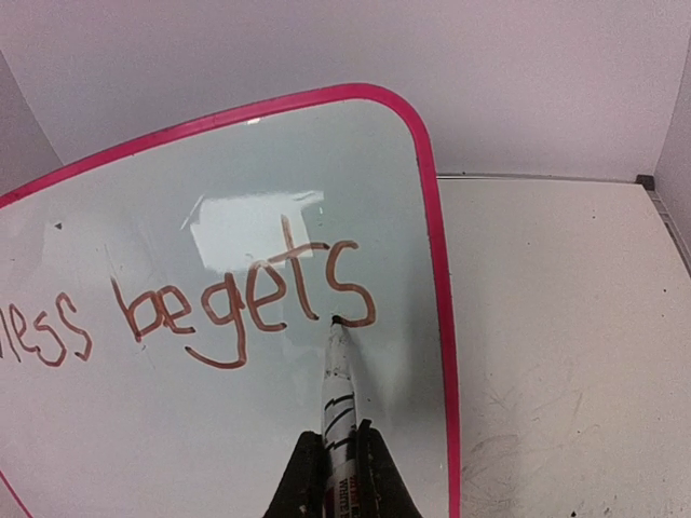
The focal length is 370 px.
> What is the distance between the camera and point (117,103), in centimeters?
54.8 centimeters.
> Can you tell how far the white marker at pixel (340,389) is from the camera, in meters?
0.102 meters.
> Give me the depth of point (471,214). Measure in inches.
16.7 inches.
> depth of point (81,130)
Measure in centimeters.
61.0 centimeters.
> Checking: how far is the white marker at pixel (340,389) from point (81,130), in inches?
31.2 inches.
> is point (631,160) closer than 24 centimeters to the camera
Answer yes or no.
No.
